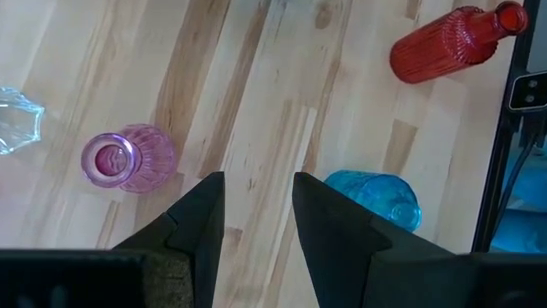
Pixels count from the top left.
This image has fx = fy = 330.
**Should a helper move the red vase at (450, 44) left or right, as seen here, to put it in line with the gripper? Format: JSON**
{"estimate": "left"}

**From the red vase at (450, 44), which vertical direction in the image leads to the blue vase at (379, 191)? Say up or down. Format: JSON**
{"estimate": "down"}

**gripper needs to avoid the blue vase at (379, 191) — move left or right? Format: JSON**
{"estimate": "left"}

